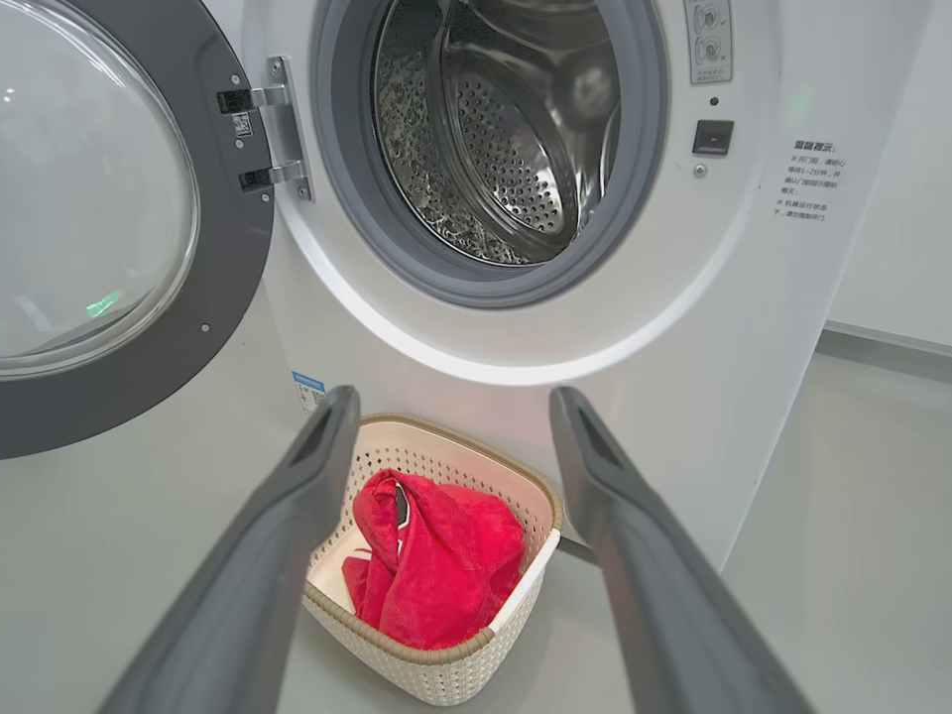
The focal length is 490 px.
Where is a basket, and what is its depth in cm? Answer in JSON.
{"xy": [436, 675], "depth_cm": 36.8}
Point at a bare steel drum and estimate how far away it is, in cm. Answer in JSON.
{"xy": [496, 129], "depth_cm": 72.6}
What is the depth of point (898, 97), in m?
0.23
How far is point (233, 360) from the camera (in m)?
0.98
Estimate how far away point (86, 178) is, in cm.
36.2
